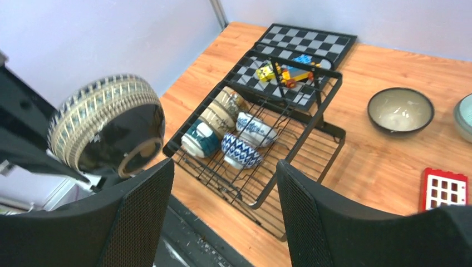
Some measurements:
Under 10 inches from my fingertips to the blue-and-white zigzag bowl located at (239, 151)? -> nope
